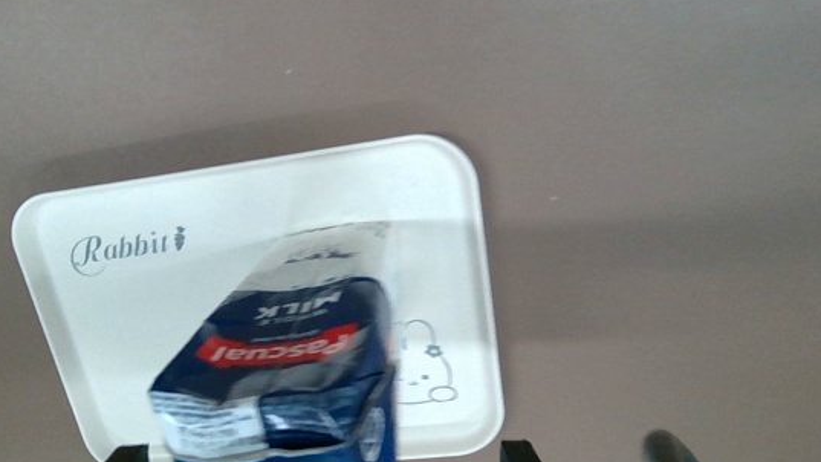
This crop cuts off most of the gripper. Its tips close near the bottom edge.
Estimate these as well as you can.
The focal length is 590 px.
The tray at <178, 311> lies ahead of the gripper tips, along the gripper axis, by 9.1 in.
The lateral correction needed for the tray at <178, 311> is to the left.
